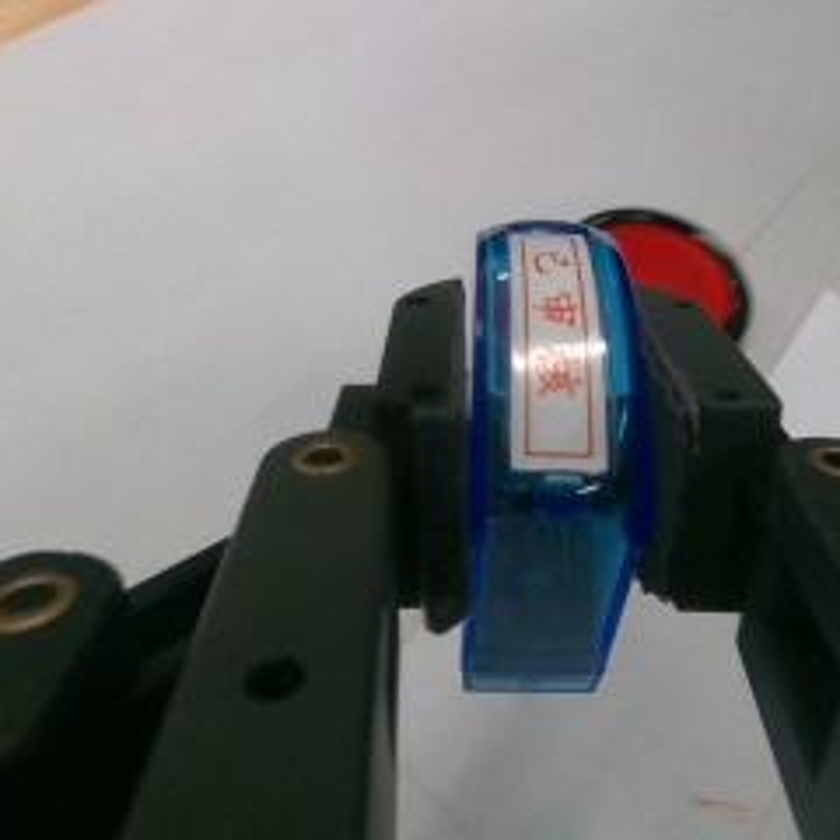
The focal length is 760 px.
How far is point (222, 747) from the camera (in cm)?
4.8
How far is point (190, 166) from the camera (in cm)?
28.4
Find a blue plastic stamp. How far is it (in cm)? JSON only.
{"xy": [558, 428], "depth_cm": 9.6}
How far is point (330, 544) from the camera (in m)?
0.067
